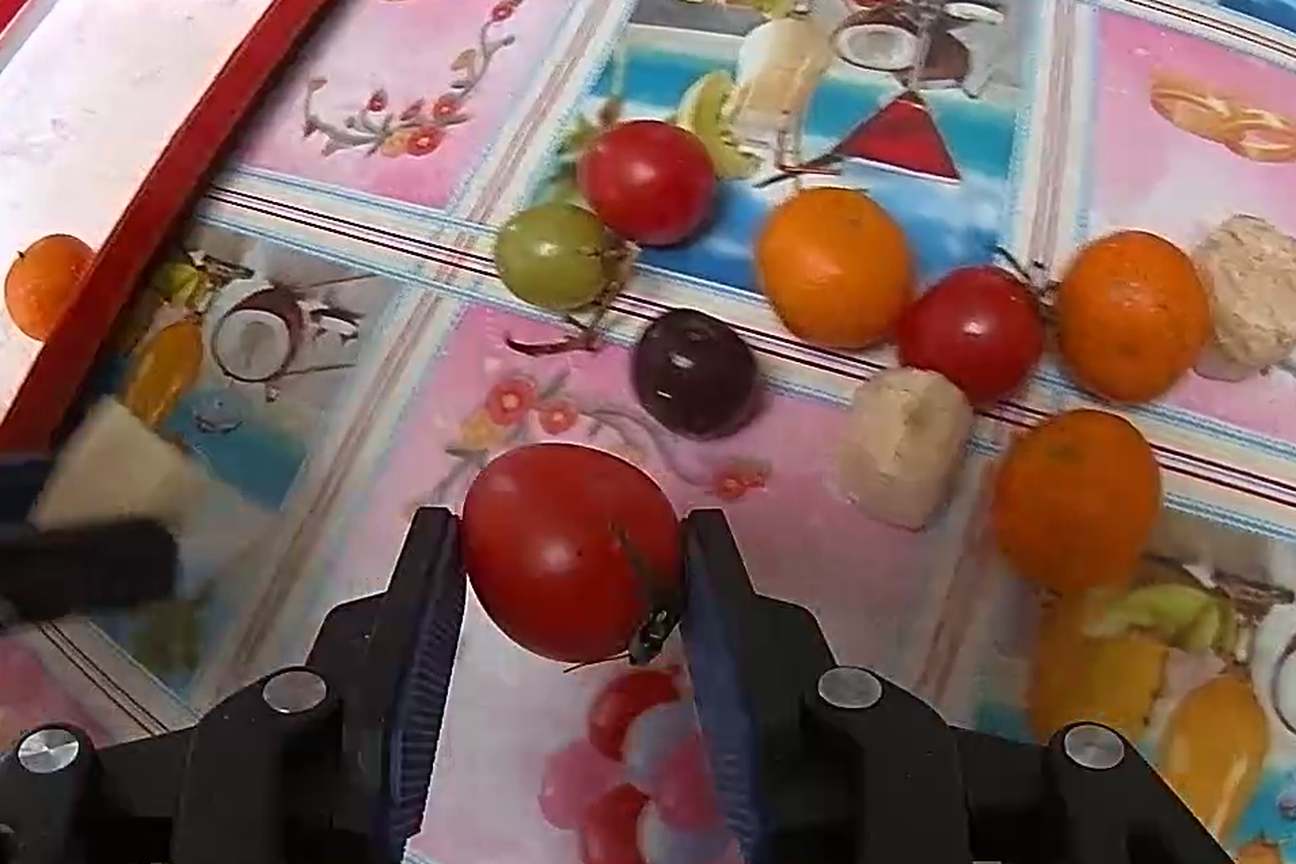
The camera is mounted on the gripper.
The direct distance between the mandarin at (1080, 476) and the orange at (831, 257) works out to 66 mm.
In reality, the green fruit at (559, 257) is 26 mm wide.
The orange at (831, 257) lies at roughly 162 mm from the camera.
